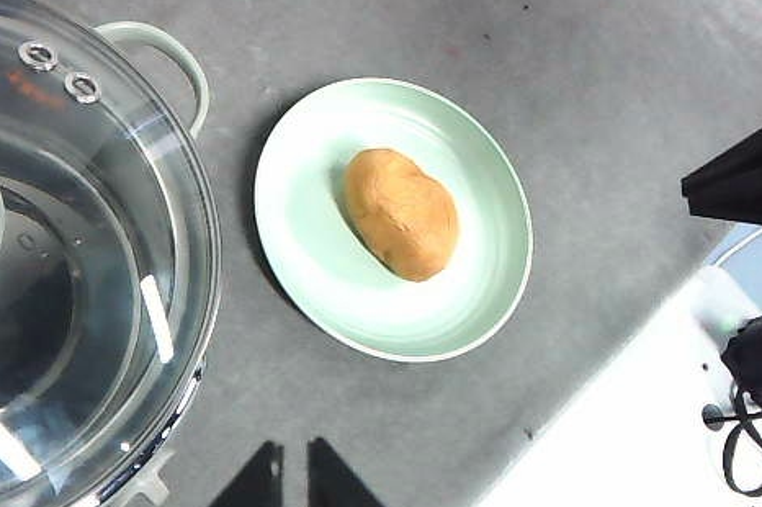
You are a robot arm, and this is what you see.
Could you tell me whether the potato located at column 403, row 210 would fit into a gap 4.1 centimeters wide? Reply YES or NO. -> NO
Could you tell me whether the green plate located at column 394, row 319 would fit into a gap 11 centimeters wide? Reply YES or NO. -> NO
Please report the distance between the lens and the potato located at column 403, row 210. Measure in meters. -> approx. 0.475 meters
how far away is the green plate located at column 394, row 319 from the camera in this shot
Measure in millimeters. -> approx. 498 millimeters
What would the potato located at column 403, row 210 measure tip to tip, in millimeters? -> approx. 90 millimeters
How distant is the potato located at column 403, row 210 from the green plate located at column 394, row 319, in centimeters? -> approx. 7.5 centimeters
